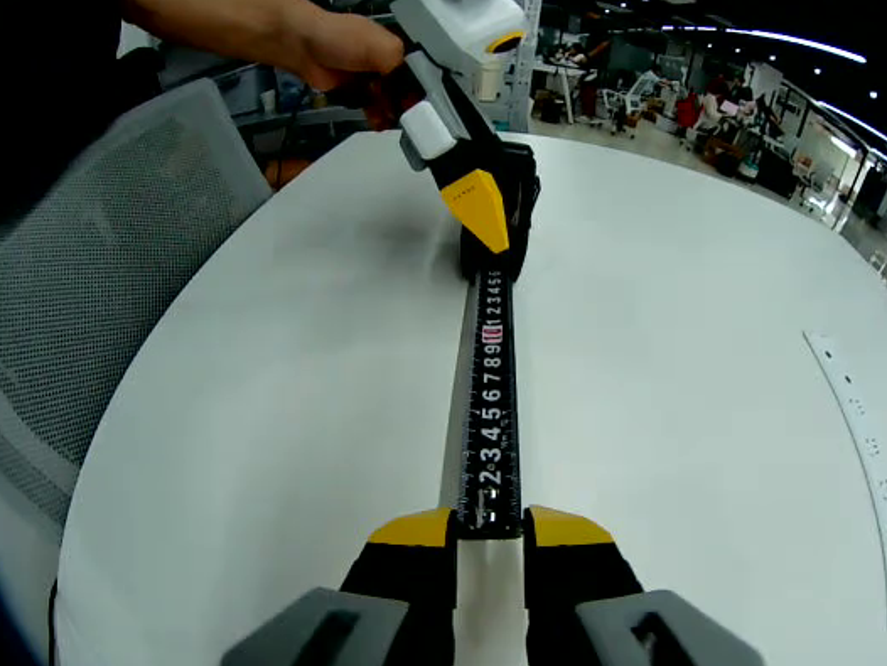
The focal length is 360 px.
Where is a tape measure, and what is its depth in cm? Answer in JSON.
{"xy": [491, 504], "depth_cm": 12.1}
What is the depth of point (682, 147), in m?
3.659
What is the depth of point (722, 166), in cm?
323.4
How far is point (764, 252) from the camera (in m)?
0.363
